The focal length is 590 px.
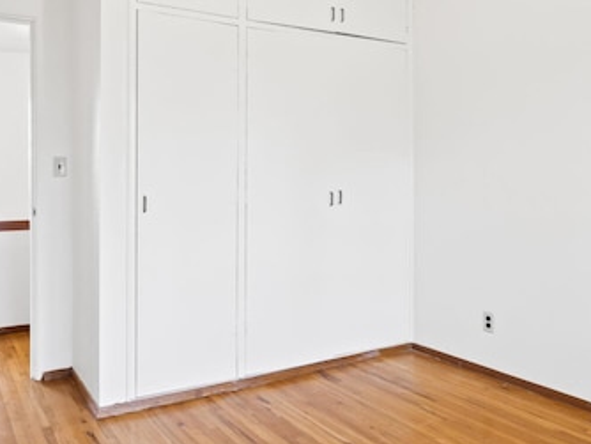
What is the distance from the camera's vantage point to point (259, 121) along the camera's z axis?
11.3 feet

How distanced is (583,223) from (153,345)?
235cm

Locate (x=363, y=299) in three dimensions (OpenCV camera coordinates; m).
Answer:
(0.45, 0.51, 3.95)

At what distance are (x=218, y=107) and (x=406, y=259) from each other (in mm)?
1725

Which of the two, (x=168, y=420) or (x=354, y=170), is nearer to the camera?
(x=168, y=420)

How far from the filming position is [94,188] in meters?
3.13

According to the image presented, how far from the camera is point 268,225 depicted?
353 cm

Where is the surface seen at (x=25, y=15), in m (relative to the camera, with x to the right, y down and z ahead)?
(-1.60, -1.23, 3.41)

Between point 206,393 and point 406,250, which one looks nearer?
point 206,393

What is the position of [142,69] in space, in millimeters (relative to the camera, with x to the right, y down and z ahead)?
(-802, -802, 3037)

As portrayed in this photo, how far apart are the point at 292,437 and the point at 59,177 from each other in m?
2.06

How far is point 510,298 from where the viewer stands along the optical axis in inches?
136

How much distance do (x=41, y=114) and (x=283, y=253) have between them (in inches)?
66.3

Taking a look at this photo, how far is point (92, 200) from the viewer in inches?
125

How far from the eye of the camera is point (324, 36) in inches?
143

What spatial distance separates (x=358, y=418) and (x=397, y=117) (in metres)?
2.01

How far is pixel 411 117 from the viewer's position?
13.4 ft

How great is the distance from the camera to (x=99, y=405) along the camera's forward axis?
3062 mm

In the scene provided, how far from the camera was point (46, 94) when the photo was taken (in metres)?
3.50

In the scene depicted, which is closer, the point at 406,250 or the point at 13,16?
the point at 13,16

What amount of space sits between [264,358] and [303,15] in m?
2.10
